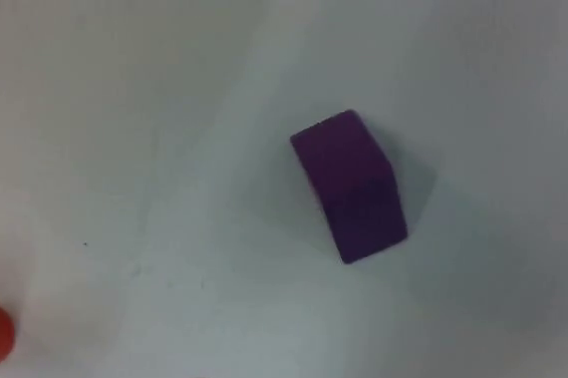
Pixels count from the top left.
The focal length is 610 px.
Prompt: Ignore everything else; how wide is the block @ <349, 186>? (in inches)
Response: About 1.1 inches.

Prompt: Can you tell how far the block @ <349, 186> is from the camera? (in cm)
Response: About 22.4 centimeters.

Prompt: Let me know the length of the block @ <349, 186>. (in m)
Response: About 0.059 meters.

